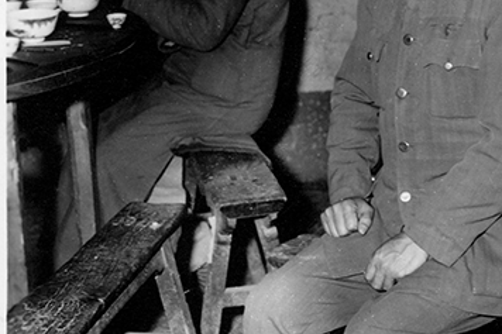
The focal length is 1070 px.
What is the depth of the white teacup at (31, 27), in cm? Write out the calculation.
Endpoints: (9, 25), (56, 25)
True size ≈ 13.3 cm
Apparent size = 56 - 9 = 47 px
Depth = focal length × true size / apparent size = 1070 × 13.3 / 47 = 302.8 cm
